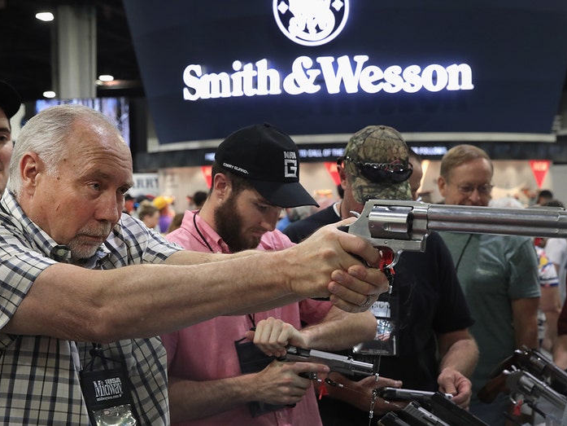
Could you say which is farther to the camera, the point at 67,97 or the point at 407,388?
the point at 67,97

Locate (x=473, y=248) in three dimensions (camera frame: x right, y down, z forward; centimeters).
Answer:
(79, 14, 323)

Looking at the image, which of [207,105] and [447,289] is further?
[207,105]

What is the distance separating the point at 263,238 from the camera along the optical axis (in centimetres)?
237

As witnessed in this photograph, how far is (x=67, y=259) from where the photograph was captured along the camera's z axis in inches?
59.7

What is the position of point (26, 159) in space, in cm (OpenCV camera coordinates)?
(-50, -10, 151)

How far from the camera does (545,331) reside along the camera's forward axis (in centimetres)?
516

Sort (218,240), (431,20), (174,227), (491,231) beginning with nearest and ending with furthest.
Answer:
(491,231)
(218,240)
(174,227)
(431,20)

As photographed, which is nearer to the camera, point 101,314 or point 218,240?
point 101,314

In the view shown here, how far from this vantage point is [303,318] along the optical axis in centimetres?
243

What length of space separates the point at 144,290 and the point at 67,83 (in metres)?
13.7

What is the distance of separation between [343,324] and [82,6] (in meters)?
13.4

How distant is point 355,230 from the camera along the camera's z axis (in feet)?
4.14

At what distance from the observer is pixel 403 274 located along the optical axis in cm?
247

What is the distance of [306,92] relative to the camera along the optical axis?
41.6 feet

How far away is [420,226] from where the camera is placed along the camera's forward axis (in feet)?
3.97

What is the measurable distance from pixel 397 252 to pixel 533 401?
119cm

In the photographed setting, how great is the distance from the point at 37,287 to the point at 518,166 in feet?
42.5

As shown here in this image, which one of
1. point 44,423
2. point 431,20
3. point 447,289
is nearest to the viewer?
point 44,423

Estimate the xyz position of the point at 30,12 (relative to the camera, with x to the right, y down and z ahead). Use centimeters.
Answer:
(-482, -381, 1472)

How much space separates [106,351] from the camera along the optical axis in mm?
1522

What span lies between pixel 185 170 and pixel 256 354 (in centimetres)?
1227

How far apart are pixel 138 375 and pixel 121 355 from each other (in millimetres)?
58
